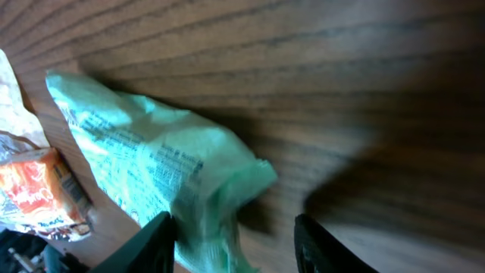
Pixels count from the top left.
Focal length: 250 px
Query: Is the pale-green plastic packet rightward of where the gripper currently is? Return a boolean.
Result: false
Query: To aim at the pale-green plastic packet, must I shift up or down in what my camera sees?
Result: up
